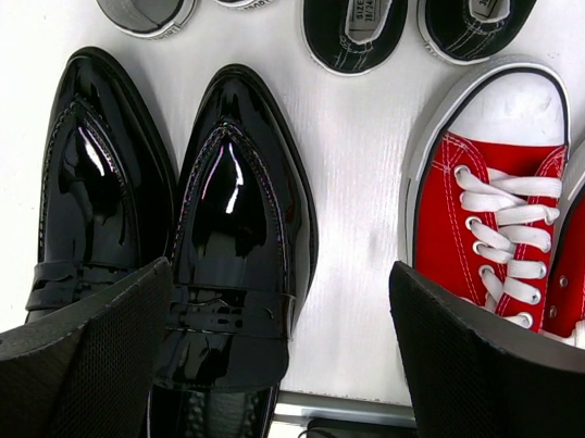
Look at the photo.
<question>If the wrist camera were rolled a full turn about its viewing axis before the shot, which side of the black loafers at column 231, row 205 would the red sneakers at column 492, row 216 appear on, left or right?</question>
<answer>right</answer>
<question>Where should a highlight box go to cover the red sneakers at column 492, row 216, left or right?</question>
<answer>right</answer>
